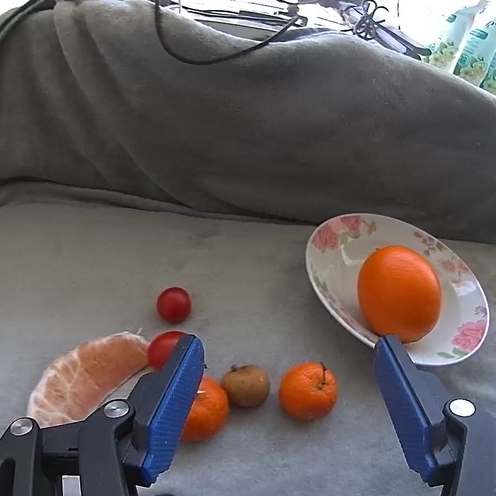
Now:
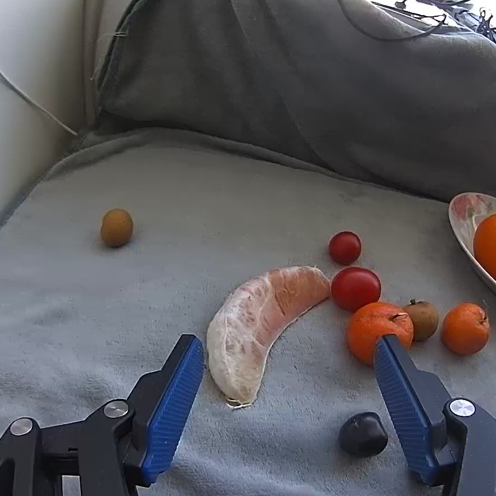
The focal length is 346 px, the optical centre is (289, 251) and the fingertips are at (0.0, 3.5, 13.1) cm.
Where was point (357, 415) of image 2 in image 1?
out of view
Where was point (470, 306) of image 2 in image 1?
[307, 368]
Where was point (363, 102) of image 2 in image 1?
[203, 132]
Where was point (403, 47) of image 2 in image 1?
[231, 65]
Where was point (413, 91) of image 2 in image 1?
[255, 112]
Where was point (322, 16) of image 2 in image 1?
[141, 47]
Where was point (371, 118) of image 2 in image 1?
[216, 148]
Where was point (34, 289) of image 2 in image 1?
out of view
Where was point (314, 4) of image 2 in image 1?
[133, 35]
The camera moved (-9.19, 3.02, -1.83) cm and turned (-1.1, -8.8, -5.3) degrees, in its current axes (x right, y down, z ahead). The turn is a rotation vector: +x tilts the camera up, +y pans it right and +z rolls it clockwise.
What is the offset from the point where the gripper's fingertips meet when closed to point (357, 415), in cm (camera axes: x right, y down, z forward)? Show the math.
Same point in image 1: out of view, so can't triangulate
Depth by eye ~ 15.9 cm
Right of the camera ~ 3.4 cm
Down from the camera ~ 8.4 cm
Offset = (right, down, depth) - fingertips = (3.4, 8.4, 15.9) - (0.0, 3.5, 13.1) = (3.4, 4.9, 2.8) cm
Would the fingertips close on that exact spot? no
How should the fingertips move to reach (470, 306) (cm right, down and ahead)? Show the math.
Same point in image 1: (307, 368)
Lens distortion: too large to triangulate
Depth by eye ~ 21.7 cm
Right of the camera ~ 12.7 cm
Down from the camera ~ 3.9 cm
Offset = (right, down, depth) - fingertips = (12.7, 3.9, 21.7) - (0.0, 3.5, 13.1) = (12.7, 0.4, 8.6) cm
Would the fingertips close on that exact spot? no
